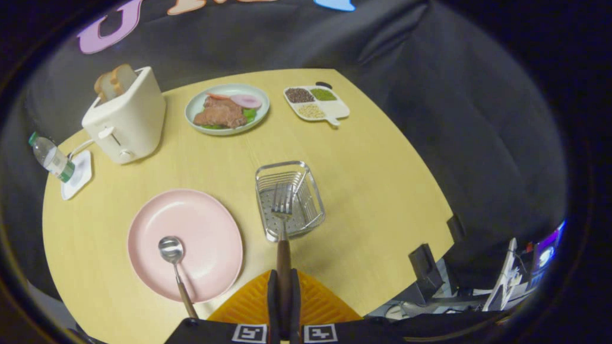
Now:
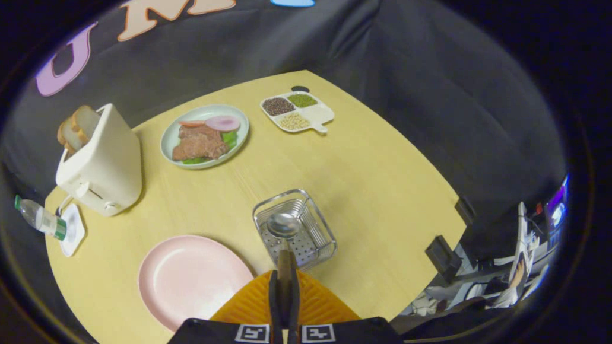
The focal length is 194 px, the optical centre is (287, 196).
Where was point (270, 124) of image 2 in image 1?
[289, 110]
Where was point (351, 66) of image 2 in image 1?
[377, 73]
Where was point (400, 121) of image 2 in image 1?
[413, 132]
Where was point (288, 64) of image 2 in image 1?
[317, 61]
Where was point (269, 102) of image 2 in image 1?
[292, 90]
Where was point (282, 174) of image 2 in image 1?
[289, 153]
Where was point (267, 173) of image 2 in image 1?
[276, 150]
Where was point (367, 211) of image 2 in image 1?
[360, 201]
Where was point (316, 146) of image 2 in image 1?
[327, 137]
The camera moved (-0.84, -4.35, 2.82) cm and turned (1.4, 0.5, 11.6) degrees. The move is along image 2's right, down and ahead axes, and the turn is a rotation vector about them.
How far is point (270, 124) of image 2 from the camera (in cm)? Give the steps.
Same point in image 1: (289, 110)
Lens distortion: too large to triangulate
Depth ≈ 45.0 cm
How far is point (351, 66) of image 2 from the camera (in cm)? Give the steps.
Same point in image 1: (377, 73)
Lens distortion: too large to triangulate
Depth ≈ 70.3 cm
